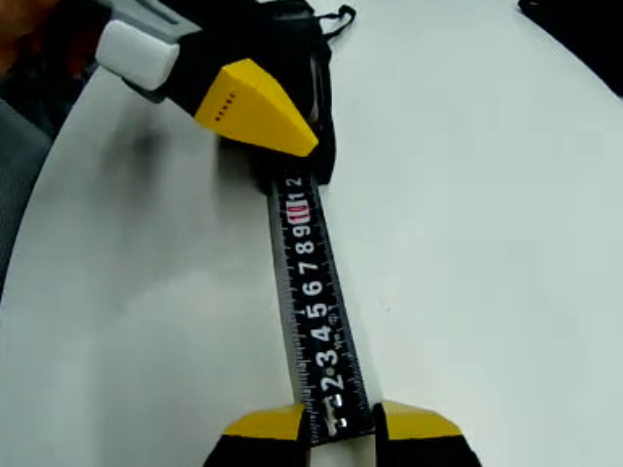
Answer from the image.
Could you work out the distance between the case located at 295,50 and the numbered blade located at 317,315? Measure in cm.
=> 11.0 cm
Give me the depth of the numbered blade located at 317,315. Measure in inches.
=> 5.1 in
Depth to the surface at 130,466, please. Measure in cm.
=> 10.9 cm
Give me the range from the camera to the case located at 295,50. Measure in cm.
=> 13.2 cm
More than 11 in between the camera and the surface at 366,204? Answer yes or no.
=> no
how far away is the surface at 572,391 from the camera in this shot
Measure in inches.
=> 4.4 in
